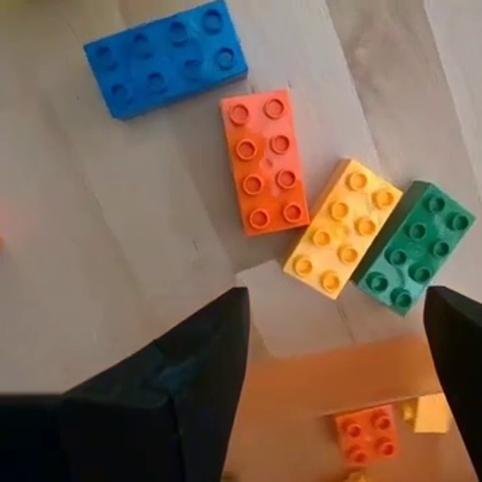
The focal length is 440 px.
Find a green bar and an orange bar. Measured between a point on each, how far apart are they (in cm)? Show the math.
Green bar: pixel (411, 247), depth ≈ 21.9 cm
Orange bar: pixel (264, 159), depth ≈ 20.0 cm
Offset across the image ≈ 8.3 cm
Depth offset = 21.9 - 20.0 = 1.9 cm
Total distance = √(offset across the image² + depth offset²) = √(8.3² + 1.9²) = 8.5 cm
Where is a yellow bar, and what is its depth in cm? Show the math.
Pixel: (342, 229)
Edge pixels: (306, 283), (374, 173)
Size in the image = √((374 - 306)² + (283 - 173)²) = 129 px
Real size ≈ 6.3 cm
Distance = focal length · real size / size in the image = 440 · 6.3 / 129 = 21.5 cm
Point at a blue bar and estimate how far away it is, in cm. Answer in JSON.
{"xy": [165, 56], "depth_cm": 18.6}
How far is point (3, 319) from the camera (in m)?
0.21
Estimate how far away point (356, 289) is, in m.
0.24
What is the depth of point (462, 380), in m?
0.09
